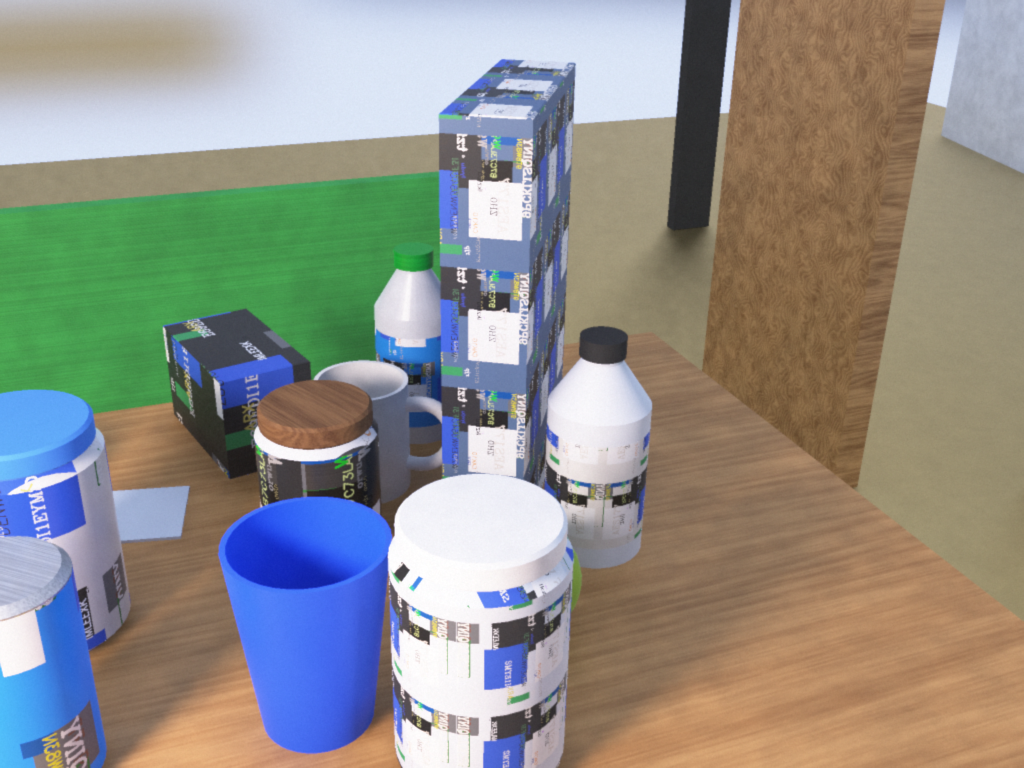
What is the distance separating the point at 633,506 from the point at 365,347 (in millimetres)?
612

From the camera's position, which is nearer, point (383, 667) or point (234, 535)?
point (234, 535)

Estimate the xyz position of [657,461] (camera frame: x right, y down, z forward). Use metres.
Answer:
(0.113, 0.060, 0.852)

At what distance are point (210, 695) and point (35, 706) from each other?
11.9 cm

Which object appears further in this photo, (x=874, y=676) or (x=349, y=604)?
(x=874, y=676)

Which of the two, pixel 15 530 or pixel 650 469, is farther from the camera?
pixel 650 469

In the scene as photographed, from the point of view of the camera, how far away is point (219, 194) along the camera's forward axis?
44.47 inches

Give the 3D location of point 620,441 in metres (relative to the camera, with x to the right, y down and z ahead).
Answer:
(0.067, 0.036, 0.684)

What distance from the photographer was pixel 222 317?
0.887m

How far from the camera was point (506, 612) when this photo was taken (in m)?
0.485

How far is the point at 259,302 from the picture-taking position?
1190 mm

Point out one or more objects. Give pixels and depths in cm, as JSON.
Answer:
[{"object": "cup", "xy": [313, 628], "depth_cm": 52.4}, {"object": "bottle", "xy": [599, 450], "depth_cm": 68.4}]

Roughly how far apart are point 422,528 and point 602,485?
8.52 inches

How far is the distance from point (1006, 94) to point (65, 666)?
5312 mm

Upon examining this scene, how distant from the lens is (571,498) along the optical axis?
27.77 inches

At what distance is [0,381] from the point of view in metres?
1.122

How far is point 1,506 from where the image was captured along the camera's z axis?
0.573m

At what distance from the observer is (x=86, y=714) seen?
533 mm
